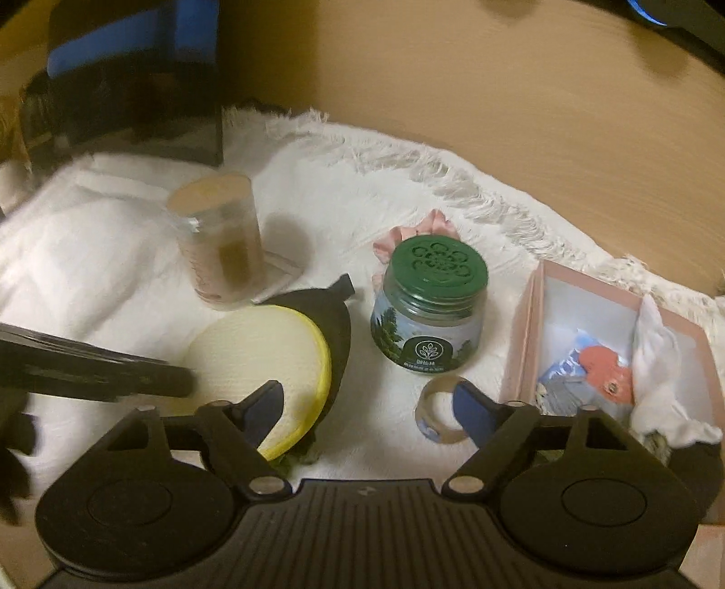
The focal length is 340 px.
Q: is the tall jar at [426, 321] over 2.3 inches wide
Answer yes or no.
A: yes
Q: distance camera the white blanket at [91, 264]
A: 26.7 centimeters or so.
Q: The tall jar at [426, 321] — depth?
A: Looks like 20.8 centimeters.
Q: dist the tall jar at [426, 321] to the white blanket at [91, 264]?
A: They're about 34.2 centimeters apart.
